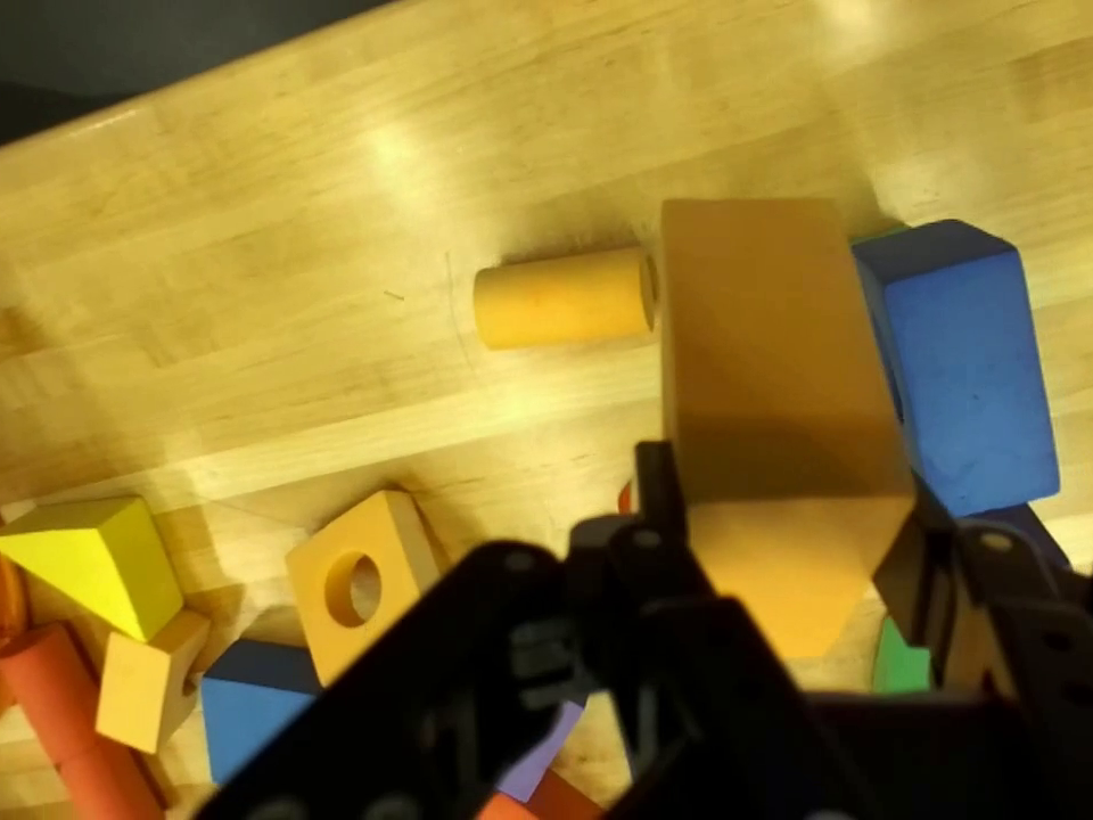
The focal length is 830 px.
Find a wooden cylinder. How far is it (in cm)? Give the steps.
Position in the image: (564, 298)
Edges: (559, 258), (570, 344)
Size in pixels = √((570 - 559)² + (344 - 258)²) = 87 px
True size ≈ 3.8 cm
Depth = focal length × true size / size in pixels = 830 × 3.8 / 87 = 36.3 cm
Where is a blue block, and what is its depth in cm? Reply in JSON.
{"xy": [974, 376], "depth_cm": 23.2}
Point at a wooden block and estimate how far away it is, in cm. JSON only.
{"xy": [774, 343], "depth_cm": 14.6}
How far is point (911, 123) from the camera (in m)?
0.352
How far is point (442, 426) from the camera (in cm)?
42.8
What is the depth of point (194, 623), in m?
0.482
